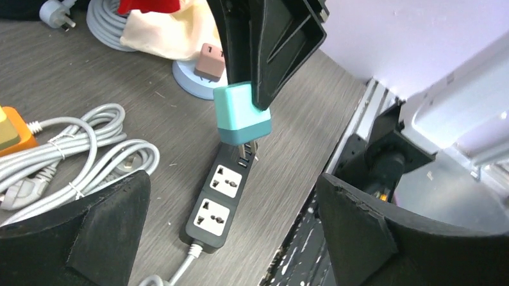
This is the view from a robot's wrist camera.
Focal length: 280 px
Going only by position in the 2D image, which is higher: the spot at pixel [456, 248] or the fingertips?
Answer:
The fingertips
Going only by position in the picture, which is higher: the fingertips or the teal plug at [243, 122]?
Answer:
The teal plug at [243, 122]
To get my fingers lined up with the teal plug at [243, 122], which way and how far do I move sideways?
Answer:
8 mm to the right
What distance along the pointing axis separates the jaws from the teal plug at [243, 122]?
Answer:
Approximately 69 mm
